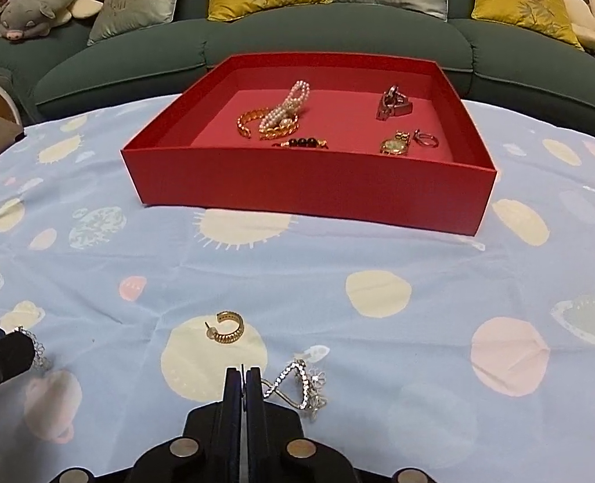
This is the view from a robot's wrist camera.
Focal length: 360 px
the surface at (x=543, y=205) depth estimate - 234 mm
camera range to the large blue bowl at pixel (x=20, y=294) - No large blue bowl in view
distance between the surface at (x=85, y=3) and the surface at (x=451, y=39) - 1431 mm
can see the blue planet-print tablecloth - Yes
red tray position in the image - (x=313, y=187)
